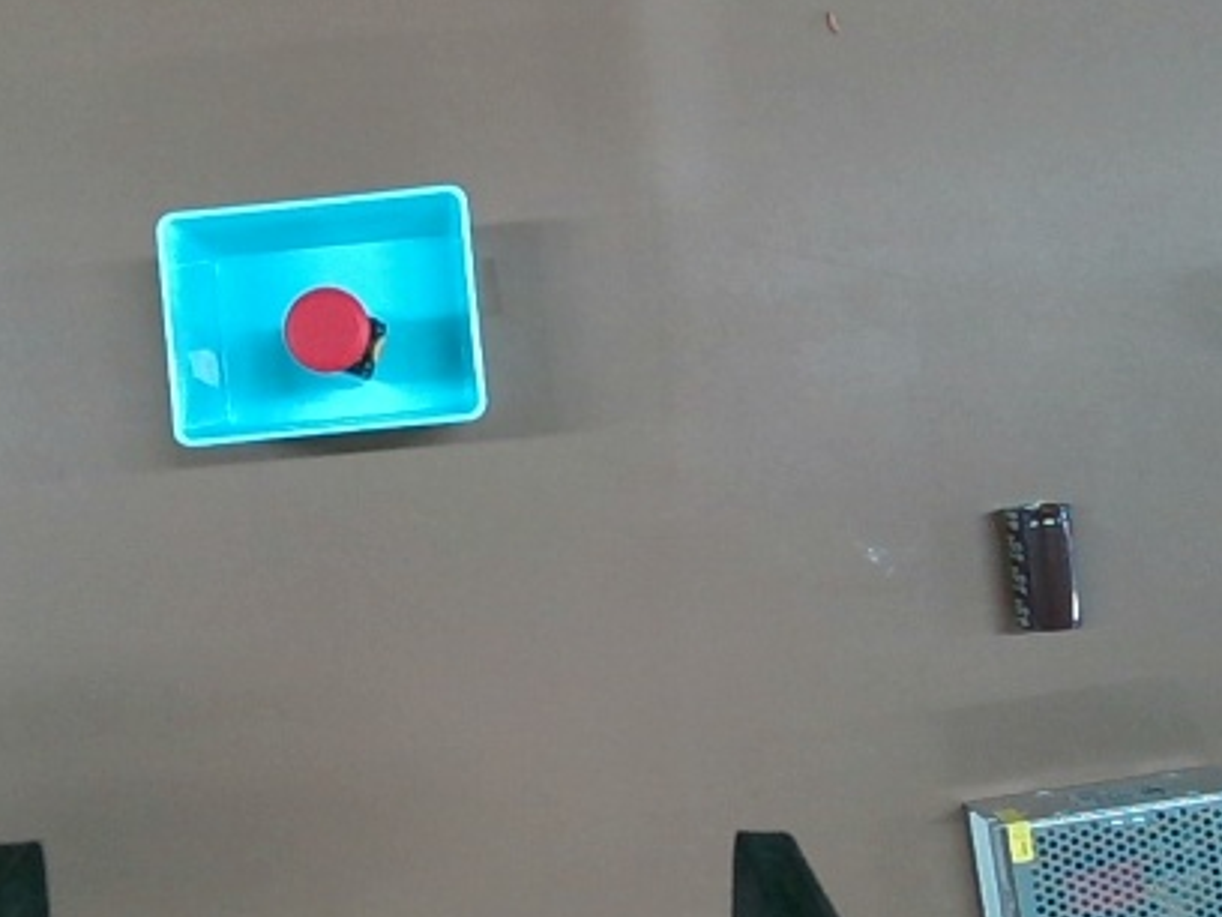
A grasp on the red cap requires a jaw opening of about 0.04 m.
